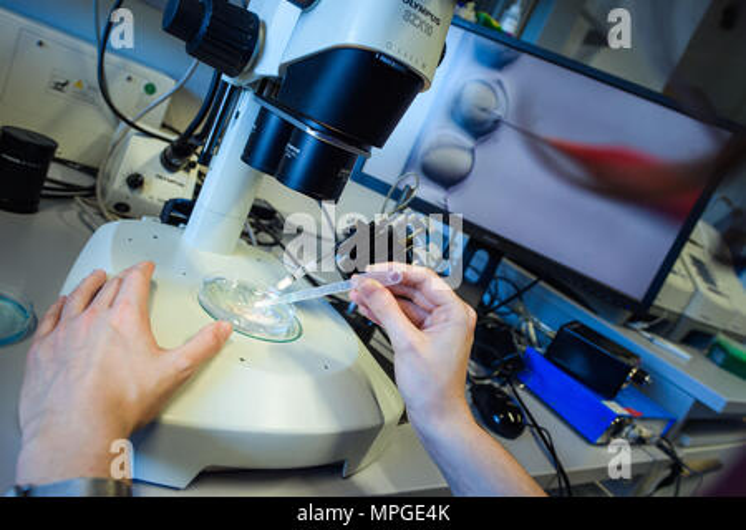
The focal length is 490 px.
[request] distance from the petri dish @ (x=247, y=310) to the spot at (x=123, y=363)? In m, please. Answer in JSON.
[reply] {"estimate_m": 0.123}
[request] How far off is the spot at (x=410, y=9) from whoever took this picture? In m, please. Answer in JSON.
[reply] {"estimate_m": 0.339}
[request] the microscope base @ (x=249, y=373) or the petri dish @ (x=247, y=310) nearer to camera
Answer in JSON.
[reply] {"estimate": "microscope base"}
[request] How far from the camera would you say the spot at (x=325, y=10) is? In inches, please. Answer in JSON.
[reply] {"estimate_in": 13.8}
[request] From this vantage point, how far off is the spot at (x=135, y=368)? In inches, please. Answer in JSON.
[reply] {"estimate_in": 12.8}
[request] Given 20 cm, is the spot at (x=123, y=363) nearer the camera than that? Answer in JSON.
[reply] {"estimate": false}
